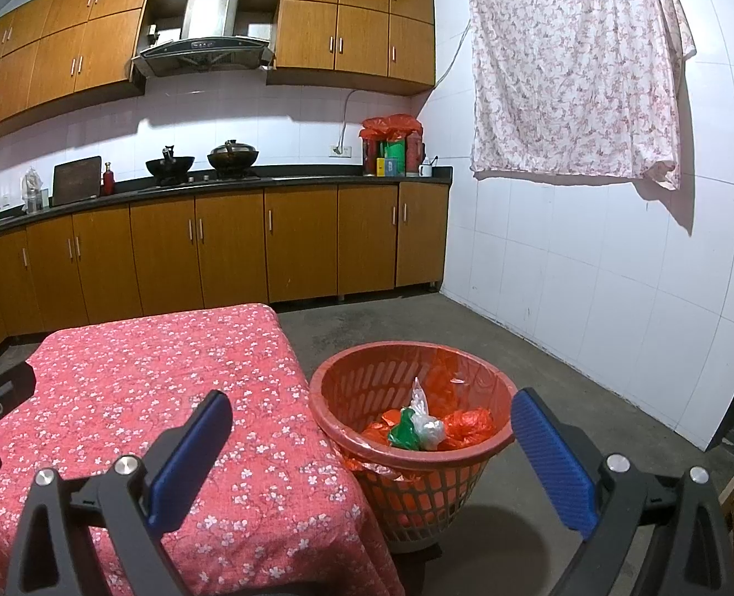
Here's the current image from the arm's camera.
How much farther from the viewer is the spot at pixel [310, 238] than the spot at pixel [618, 215], in m? Round it.
roughly 0.83m
Depth reading at the spot at pixel [331, 283], in m? Round it.
roughly 2.01m
Depth to the spot at pixel [538, 71], please. Answer in m. Round it.
roughly 1.19m
